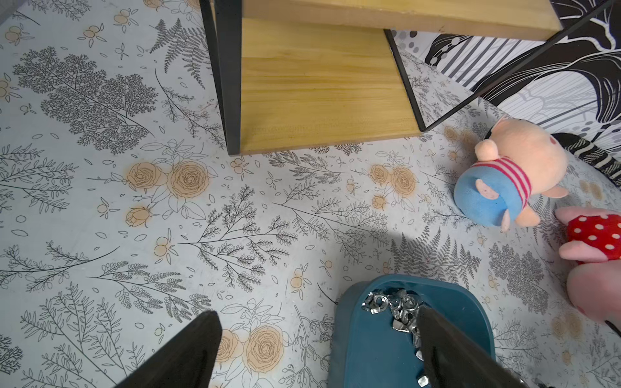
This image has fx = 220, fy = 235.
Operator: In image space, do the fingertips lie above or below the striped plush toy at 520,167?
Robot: Below
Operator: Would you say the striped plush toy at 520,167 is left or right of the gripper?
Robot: Right
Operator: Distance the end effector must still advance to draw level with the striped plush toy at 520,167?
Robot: About 22.7 centimetres
